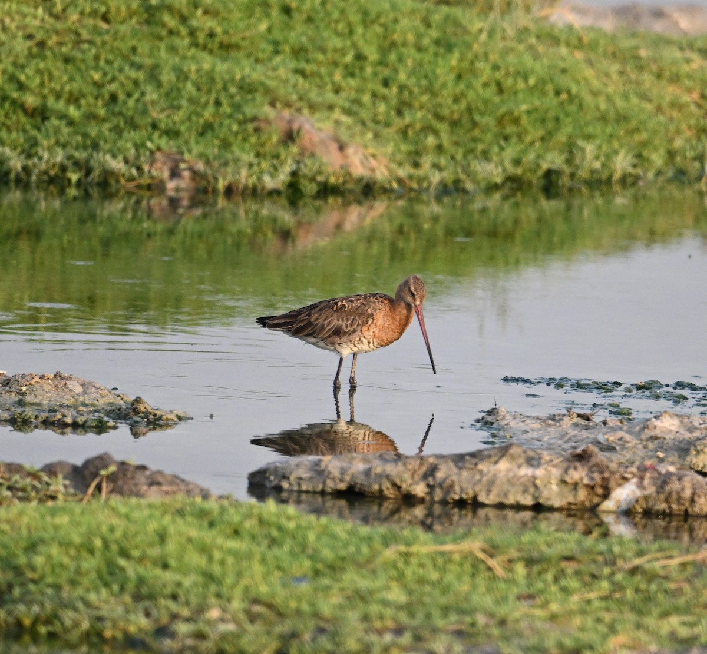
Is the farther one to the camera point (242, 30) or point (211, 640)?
point (242, 30)

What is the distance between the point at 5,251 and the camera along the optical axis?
3459cm

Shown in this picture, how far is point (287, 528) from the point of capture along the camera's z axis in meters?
13.1

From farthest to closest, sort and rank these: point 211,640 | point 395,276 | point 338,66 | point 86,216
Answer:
1. point 338,66
2. point 86,216
3. point 395,276
4. point 211,640

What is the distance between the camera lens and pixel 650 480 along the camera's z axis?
52.6 feet

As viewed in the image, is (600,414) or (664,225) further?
(664,225)

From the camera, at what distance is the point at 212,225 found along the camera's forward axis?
40.9 metres

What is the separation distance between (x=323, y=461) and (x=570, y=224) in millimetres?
28327

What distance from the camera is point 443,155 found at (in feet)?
181

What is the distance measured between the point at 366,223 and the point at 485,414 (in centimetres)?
2285

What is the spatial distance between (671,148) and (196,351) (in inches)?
1573

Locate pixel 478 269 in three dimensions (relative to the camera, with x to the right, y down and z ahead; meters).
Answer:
(1.65, -0.76, 34.97)

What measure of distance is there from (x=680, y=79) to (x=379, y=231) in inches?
1255

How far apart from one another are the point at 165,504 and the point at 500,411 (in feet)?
20.5

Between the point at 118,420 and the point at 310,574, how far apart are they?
7.11 metres

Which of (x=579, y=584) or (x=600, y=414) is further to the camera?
(x=600, y=414)

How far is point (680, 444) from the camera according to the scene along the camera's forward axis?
17.5 m

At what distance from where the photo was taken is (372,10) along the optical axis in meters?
62.2

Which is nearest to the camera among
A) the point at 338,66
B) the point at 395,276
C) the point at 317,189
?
the point at 395,276

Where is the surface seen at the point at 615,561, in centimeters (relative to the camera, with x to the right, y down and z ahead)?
(128, 114, 1287)

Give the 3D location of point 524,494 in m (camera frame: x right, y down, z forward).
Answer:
(1.03, 1.01, 15.96)

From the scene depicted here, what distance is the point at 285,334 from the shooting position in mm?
24250

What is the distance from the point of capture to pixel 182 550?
40.1ft
